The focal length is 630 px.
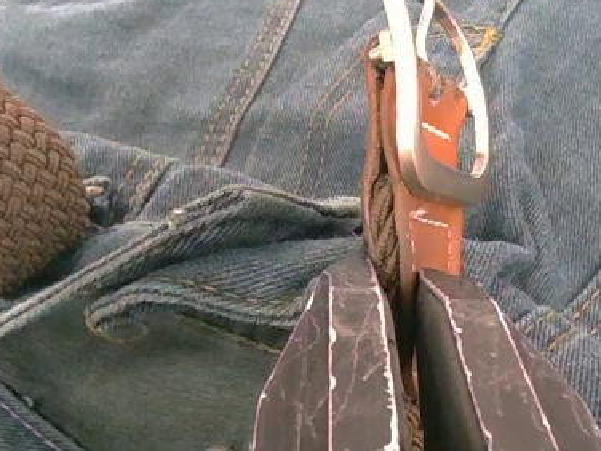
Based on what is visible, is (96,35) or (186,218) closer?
(186,218)

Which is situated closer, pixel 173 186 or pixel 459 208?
pixel 459 208

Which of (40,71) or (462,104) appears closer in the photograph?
(462,104)

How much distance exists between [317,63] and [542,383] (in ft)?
0.549

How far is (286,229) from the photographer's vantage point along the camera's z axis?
0.472ft

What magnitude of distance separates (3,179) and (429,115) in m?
0.094

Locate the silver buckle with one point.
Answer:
(437, 67)

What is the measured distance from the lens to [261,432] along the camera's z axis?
0.065 m

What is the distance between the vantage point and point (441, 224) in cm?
10.6

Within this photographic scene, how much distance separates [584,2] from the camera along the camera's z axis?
0.198 metres

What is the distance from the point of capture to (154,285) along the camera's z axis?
0.142 metres

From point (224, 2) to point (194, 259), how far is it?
0.146 metres

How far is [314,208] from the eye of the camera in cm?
14.8

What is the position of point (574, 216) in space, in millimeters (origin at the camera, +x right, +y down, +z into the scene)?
(75, -2, 165)

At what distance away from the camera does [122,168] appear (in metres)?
0.206

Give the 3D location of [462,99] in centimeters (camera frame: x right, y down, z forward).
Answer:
(3.1, -2.4, 11.7)

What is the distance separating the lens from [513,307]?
0.503 feet

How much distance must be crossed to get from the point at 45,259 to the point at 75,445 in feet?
0.162
